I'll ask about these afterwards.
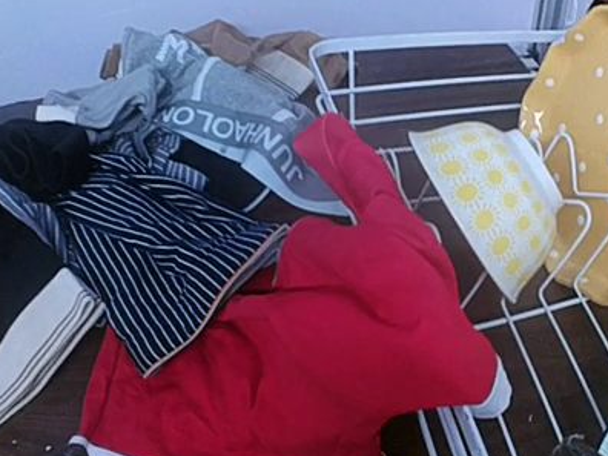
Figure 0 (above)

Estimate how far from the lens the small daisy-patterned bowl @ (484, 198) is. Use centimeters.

25.1

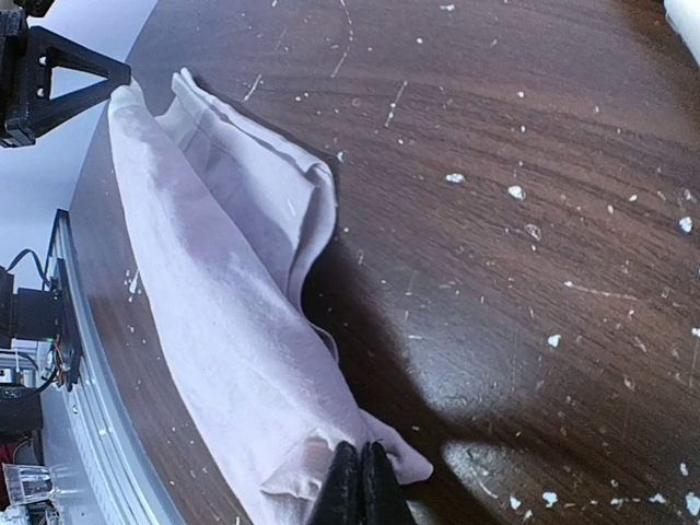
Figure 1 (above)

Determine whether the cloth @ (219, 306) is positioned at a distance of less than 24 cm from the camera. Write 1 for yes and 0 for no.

1

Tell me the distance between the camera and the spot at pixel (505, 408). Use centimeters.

8.5

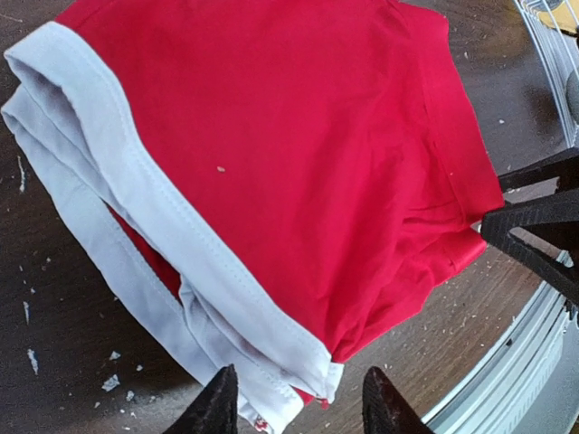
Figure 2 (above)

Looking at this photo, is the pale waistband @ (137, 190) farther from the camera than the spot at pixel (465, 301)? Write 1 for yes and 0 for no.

0

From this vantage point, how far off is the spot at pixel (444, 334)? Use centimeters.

18.3

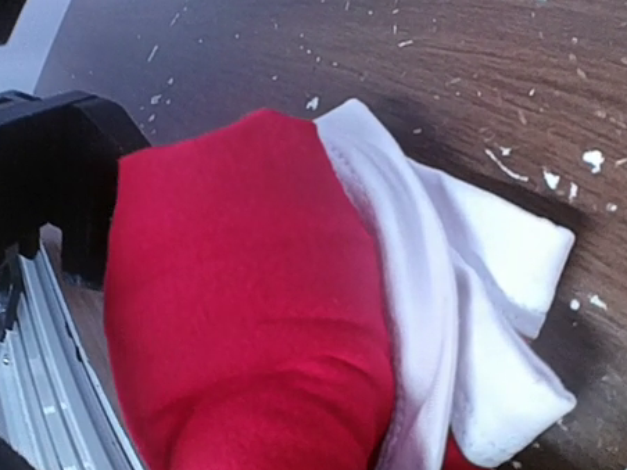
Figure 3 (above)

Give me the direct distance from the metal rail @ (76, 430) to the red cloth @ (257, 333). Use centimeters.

21.1

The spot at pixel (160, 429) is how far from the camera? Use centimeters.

7.1

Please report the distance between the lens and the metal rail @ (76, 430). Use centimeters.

21.9

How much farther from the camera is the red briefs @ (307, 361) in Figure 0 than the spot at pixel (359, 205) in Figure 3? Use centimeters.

12.8

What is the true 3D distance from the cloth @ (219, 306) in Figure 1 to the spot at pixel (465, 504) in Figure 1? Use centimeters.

10.0

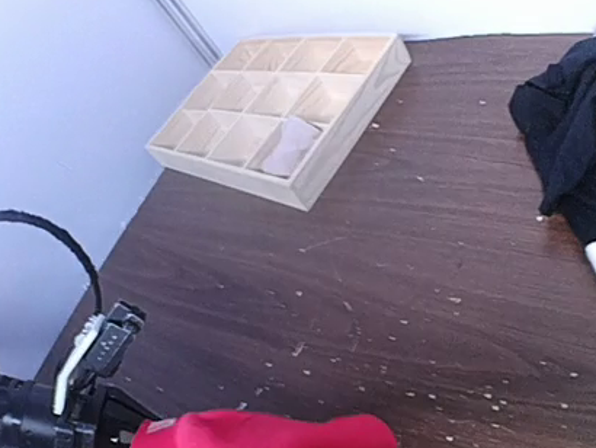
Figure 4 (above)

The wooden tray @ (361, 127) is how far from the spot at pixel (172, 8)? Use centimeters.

44.9

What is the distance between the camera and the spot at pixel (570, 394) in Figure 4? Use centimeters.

32.5

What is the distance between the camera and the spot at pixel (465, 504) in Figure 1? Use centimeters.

8.5

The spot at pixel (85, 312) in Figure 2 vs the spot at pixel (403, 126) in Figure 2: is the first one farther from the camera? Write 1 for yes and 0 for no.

0

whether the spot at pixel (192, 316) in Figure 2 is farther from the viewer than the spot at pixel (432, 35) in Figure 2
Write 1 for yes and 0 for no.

0

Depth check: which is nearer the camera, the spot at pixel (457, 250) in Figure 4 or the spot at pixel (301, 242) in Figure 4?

spot at pixel (457, 250) in Figure 4

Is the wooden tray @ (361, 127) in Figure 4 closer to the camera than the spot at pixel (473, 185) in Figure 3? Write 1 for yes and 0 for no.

0

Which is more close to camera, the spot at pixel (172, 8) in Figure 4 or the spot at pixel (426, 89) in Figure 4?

spot at pixel (426, 89) in Figure 4

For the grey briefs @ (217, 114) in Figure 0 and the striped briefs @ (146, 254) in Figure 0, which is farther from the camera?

grey briefs

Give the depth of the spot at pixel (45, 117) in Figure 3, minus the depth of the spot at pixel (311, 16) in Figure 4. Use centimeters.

-60.9

